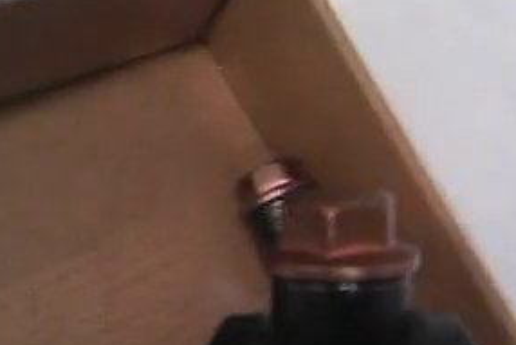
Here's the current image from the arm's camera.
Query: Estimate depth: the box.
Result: Somewhere near 17.3 cm.
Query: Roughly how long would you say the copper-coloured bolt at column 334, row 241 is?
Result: It's 1.4 cm long.
